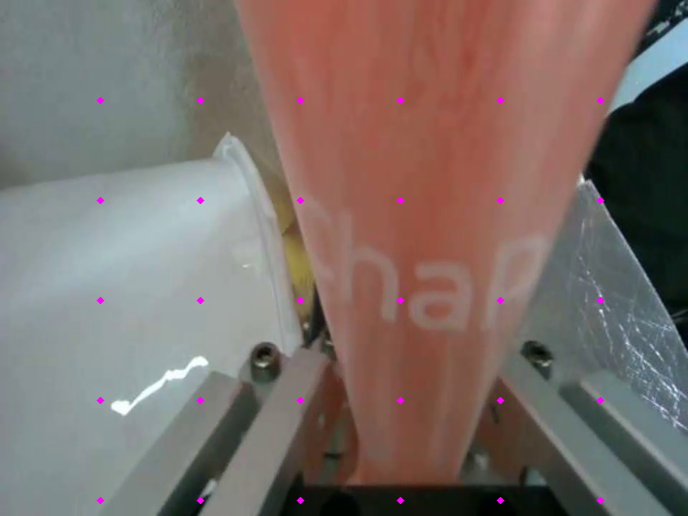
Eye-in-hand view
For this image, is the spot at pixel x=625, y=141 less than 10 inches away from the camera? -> nope
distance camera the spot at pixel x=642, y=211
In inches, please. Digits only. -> 21.0
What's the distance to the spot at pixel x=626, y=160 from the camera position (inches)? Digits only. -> 22.2
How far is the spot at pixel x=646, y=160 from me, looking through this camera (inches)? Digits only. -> 21.4
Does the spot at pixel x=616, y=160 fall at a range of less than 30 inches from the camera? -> yep
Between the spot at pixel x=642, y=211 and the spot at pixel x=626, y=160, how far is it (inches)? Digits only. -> 2.8
